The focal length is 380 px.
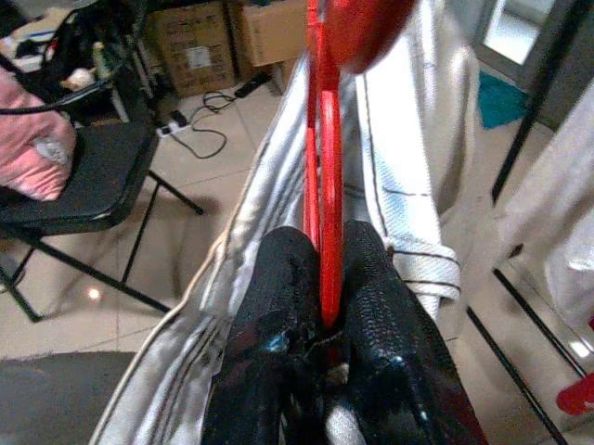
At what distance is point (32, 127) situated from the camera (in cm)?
79.6

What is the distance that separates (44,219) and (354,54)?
922 millimetres

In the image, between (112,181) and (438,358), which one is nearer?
(438,358)

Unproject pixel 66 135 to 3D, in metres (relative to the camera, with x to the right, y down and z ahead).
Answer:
(-0.529, -0.187, 0.862)

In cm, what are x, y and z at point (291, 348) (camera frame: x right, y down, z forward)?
(-0.1, 2.1, 5.9)

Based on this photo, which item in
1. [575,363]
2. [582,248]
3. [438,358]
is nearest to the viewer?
[438,358]

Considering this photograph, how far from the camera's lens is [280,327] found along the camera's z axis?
60 mm

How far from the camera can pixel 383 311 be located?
0.062m

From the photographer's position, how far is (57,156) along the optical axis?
32.84 inches

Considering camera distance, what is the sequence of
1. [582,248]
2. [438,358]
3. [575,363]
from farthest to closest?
[575,363], [582,248], [438,358]

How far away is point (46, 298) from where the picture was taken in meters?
1.059

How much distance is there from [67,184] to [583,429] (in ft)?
3.941

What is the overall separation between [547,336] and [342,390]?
3.238ft

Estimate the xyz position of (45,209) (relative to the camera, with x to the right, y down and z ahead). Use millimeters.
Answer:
(-548, -17, 816)

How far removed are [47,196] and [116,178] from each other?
149 mm

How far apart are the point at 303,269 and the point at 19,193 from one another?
0.990 meters

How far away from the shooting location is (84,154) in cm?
92.1

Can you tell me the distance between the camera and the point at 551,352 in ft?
2.683

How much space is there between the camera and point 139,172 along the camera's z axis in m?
0.882

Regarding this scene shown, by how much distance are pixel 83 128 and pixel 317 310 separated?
1119mm

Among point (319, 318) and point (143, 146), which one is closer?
point (319, 318)

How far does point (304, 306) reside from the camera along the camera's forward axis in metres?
0.064

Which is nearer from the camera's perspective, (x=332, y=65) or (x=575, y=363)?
(x=332, y=65)
